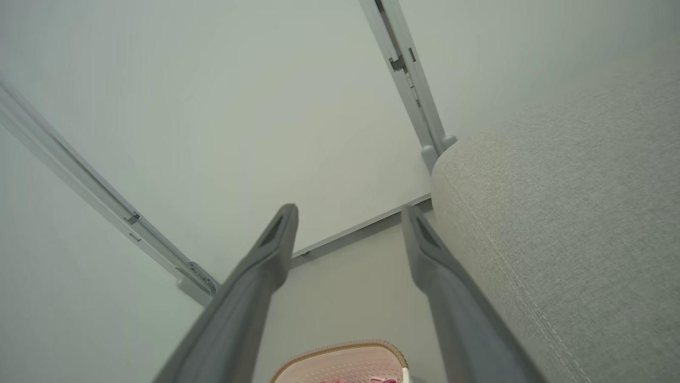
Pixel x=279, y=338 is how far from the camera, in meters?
Along the camera's viewing axis, pixel x=279, y=338 is 0.799 m out.
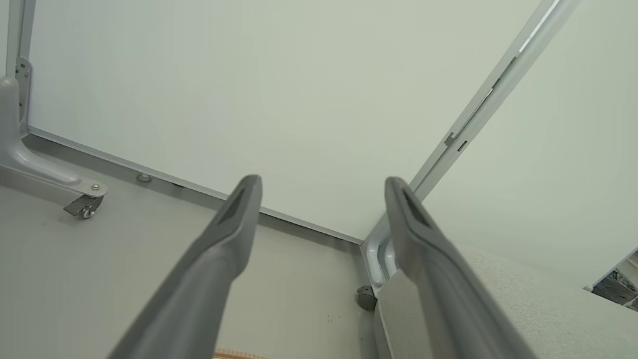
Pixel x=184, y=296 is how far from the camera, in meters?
Along the camera's viewing axis, pixel x=184, y=296 is 0.064 m out.
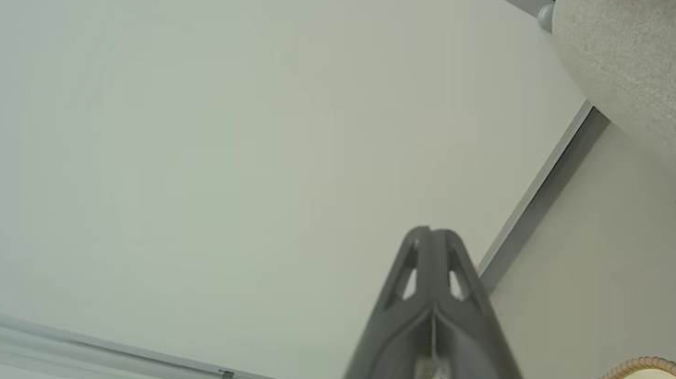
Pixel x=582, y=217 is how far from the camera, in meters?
Along the camera's viewing axis, pixel x=582, y=217 is 0.769 m out.
